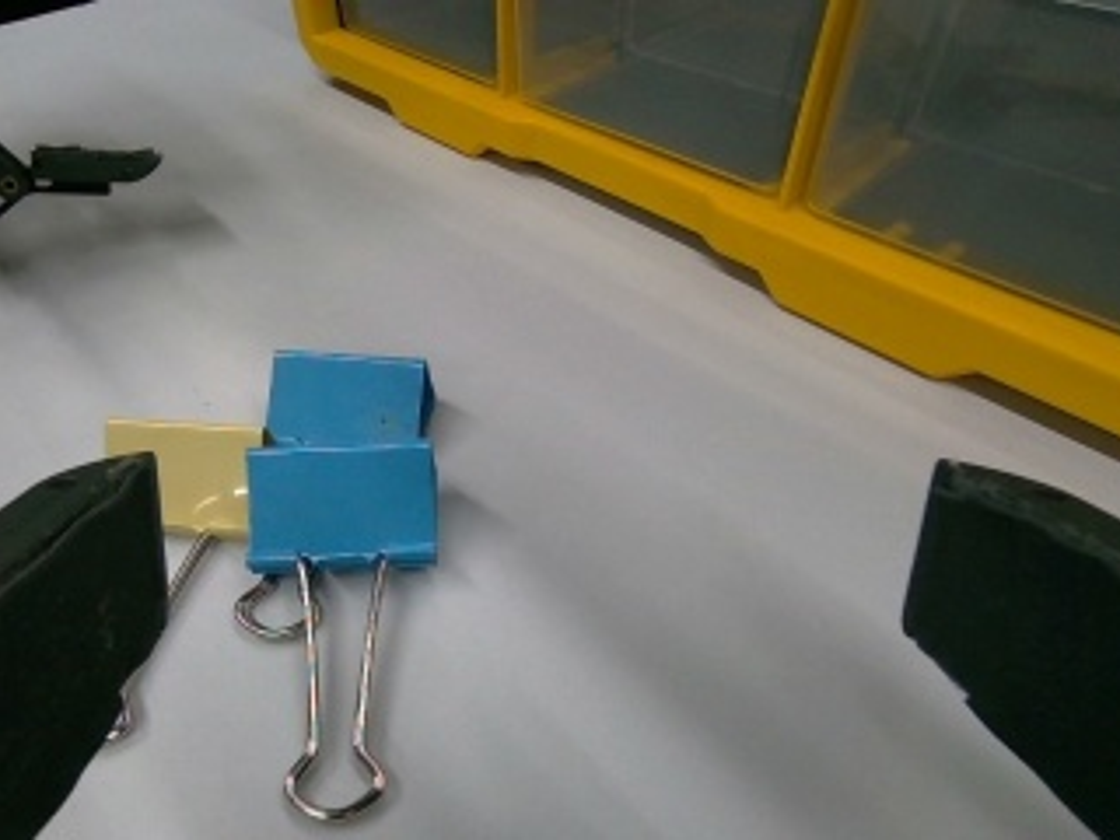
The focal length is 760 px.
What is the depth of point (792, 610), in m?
0.161
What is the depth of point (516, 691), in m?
0.154
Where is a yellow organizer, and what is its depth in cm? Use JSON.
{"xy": [925, 152], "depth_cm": 18.8}
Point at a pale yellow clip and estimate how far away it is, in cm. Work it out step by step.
Pixel: (197, 449)
Edges: (178, 531), (184, 426)
Size in the image = √((184 - 178)² + (531 - 426)²) = 105 px
Physical size ≈ 2.5 cm
Distance from the camera = focal length · physical size / size in the image = 760 · 2.5 / 105 = 18.1 cm
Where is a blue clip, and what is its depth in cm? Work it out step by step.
Pixel: (348, 400)
Edges: (271, 399), (432, 399)
Size in the image = 432 - 271 = 161 px
Physical size ≈ 4.2 cm
Distance from the camera = focal length · physical size / size in the image = 760 · 4.2 / 161 = 19.8 cm
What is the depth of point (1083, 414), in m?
0.180
